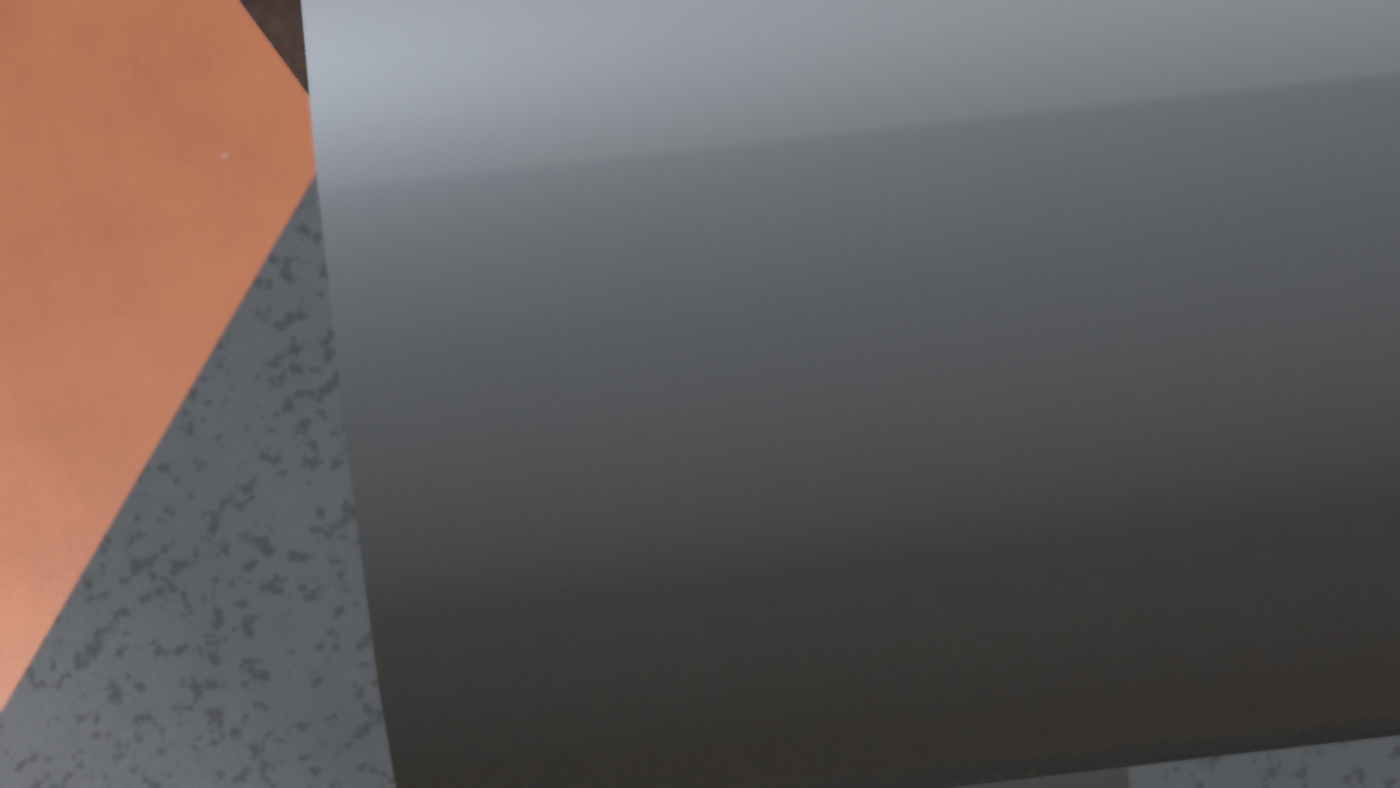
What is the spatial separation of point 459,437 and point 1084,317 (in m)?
0.052

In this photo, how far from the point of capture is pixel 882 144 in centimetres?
32.4

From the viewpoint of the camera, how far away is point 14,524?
83.1cm

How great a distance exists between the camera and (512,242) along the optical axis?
0.322 m

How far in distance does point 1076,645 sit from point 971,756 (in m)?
0.018

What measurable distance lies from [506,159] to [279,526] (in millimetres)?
516

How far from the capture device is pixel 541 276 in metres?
0.322

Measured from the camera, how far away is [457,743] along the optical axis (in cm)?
34.0

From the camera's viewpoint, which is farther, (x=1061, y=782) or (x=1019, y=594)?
(x=1061, y=782)

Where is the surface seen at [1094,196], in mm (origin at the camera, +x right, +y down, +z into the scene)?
(32, -16, 325)

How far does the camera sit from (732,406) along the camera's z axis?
1.061ft

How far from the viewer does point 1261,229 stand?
325mm

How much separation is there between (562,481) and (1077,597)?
45mm

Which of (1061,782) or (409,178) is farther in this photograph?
(1061,782)

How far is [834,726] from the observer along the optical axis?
345 mm

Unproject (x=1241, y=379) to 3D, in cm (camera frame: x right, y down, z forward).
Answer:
(4.5, -0.1, 32.6)

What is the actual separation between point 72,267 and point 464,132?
0.547 meters

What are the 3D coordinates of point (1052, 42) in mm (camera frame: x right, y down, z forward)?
(29, -29, 327)

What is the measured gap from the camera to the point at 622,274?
323 millimetres

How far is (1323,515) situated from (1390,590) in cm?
1.1

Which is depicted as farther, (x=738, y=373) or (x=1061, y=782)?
(x=1061, y=782)
